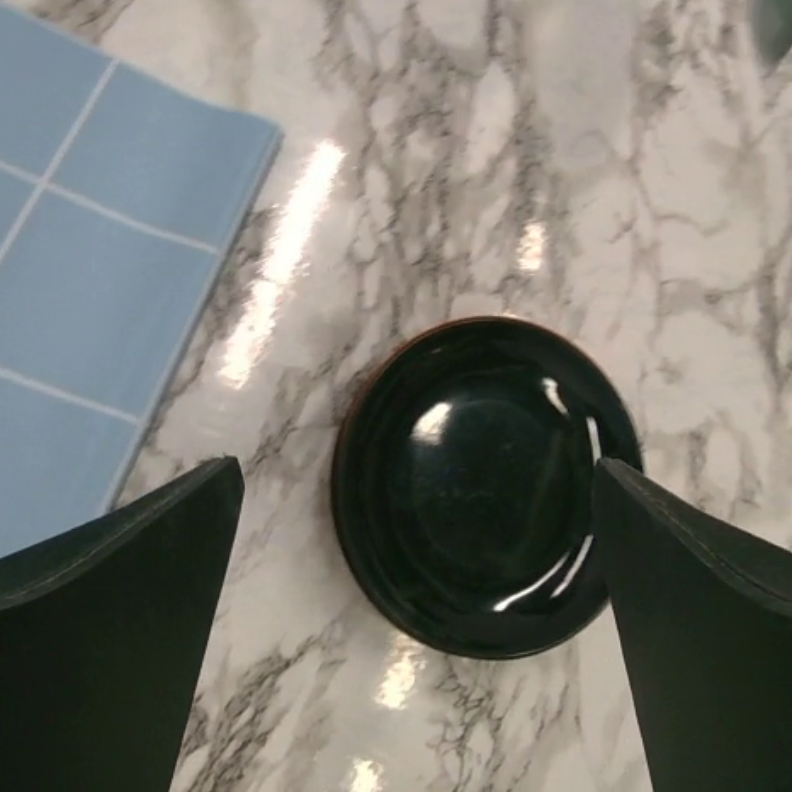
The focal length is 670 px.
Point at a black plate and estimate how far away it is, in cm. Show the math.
Location: (469, 442)
Edge pixels: (439, 648), (522, 321)
Size in pixels = sqrt((522 - 439)**2 + (648 - 321)**2) = 337 px
Real size ~ 14.9 cm
Depth = focal length * real size / size in pixels = 670 * 14.9 / 337 = 29.6 cm
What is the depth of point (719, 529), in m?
0.101
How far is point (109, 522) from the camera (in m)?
0.105
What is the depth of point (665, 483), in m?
0.367
